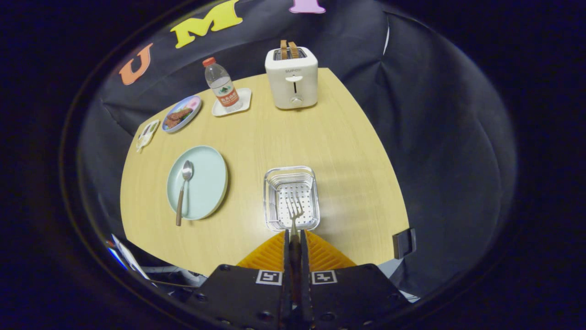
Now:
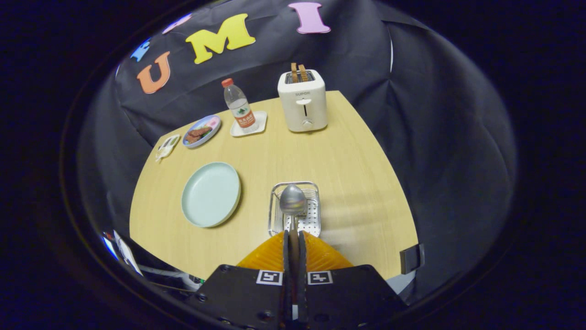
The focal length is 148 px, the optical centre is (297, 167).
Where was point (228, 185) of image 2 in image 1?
[214, 171]
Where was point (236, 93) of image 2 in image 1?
[218, 71]
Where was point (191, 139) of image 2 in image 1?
[171, 123]
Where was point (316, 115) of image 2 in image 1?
[306, 92]
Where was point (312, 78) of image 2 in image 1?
[303, 55]
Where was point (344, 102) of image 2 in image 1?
[334, 80]
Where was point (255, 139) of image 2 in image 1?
[239, 118]
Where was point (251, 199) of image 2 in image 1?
[239, 184]
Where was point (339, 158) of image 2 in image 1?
[330, 138]
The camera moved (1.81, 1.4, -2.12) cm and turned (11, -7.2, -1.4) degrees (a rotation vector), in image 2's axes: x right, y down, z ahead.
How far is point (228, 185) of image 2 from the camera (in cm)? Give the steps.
Match in image 1: (214, 171)
Lens distortion: too large to triangulate
Depth by eye ~ 35.8 cm
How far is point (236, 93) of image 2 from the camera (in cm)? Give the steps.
Match in image 1: (218, 71)
Lens distortion: too large to triangulate
Depth by eye ~ 34.4 cm
